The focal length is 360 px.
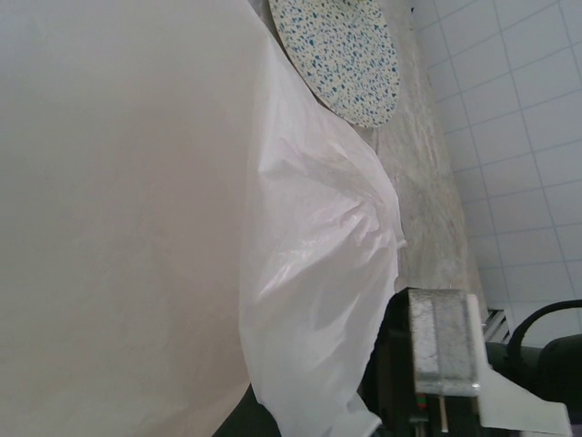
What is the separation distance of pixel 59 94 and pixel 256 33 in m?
0.21

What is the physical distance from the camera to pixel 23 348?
19.7 centimetres

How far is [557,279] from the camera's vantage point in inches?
24.48

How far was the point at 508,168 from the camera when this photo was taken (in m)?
0.64

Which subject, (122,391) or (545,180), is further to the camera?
(545,180)

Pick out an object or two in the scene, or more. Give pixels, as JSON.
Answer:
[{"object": "film", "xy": [318, 274]}]

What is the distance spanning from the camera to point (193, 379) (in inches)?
10.20

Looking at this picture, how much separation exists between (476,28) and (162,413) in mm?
756

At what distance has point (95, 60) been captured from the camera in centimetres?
25.0

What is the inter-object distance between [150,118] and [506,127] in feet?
2.04

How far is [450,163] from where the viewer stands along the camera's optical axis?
0.65m

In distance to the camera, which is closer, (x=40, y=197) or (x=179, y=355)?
(x=40, y=197)

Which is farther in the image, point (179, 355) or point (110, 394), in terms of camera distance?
point (179, 355)

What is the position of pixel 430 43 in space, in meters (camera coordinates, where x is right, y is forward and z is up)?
(0.279, 0.700, 0.350)

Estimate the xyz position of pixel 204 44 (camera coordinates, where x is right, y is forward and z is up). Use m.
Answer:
(-0.077, 0.317, 0.157)

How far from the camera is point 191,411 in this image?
254 mm

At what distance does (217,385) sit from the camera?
0.27 m

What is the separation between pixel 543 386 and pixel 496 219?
1.818 ft
